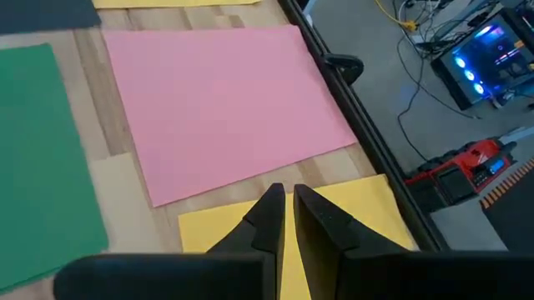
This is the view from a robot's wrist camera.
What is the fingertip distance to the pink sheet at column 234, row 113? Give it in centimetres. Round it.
Around 27cm, I'd say.
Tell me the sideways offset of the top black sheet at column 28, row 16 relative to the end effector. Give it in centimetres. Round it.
28cm left, roughly.
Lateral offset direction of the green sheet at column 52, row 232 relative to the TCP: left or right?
Looks like left.
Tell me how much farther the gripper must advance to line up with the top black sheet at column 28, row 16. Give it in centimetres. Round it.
25cm.
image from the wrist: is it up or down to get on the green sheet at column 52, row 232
Down, as the camera sees it.
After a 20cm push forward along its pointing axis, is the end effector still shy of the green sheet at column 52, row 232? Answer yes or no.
no
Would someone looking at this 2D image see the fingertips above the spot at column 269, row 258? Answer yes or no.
Yes.
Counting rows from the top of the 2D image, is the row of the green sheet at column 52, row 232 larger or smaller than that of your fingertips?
The row number is larger for the green sheet at column 52, row 232.
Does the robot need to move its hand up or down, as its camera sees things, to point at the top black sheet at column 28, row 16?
Up, as the camera sees it.
